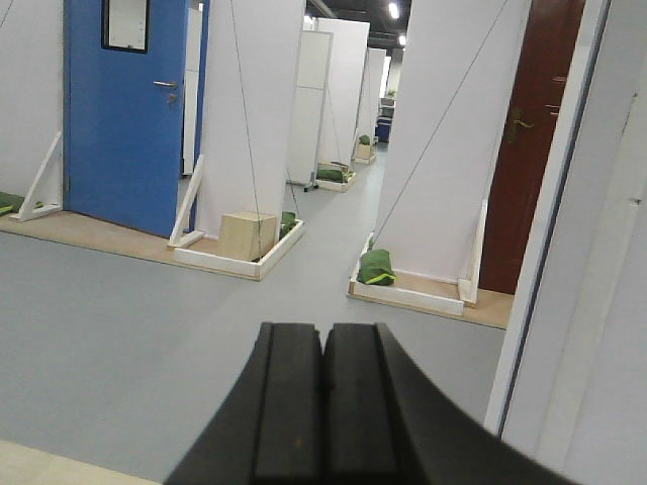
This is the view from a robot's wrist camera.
From where the picture was taken, pixel 433,254 is about 3.24 m away.
Between pixel 267,138 and pixel 99,441, the one that lies farther from the camera is pixel 267,138.
Measured from the camera, pixel 53,43 is 3.30 m away.
The camera depth at pixel 197,227 is 3.50 m.
From pixel 267,138 to pixel 99,441 it is 2.15 m.
The camera sees pixel 168,461 at a depth of 1.46 m.
